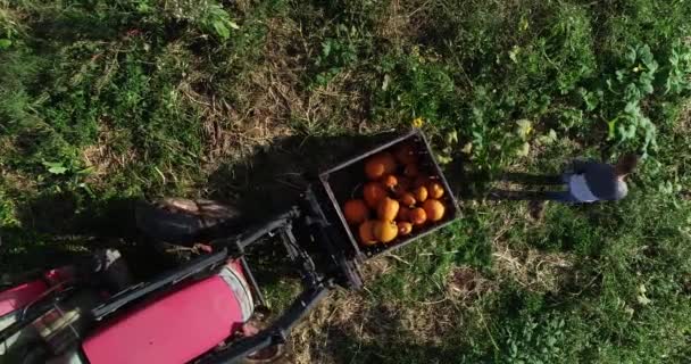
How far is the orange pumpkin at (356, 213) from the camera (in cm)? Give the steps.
Edge pixels: (356, 198), (356, 224)
True span ≈ 18.1 cm
Span in pixels = 224 - 198 = 26 px
Focal length ≈ 660 px
Distance = focal length × true span / span in pixels = 660 × 18.1 / 26 = 459.5 cm
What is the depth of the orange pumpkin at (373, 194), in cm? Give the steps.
Edge pixels: (381, 184), (365, 202)
True span ≈ 17.0 cm
Span in pixels = √((381 - 365)² + (202 - 184)²) = 24 px
Distance = focal length × true span / span in pixels = 660 × 17.0 / 24 = 467.5 cm
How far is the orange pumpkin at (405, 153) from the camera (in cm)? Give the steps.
Edge pixels: (393, 154), (416, 154)
True span ≈ 16.6 cm
Span in pixels = 416 - 393 = 23 px
Distance = focal length × true span / span in pixels = 660 × 16.6 / 23 = 476.3 cm
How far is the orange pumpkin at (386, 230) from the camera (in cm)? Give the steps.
Edge pixels: (373, 231), (398, 231)
True span ≈ 16.8 cm
Span in pixels = 398 - 373 = 25 px
Distance = focal length × true span / span in pixels = 660 × 16.8 / 25 = 443.5 cm
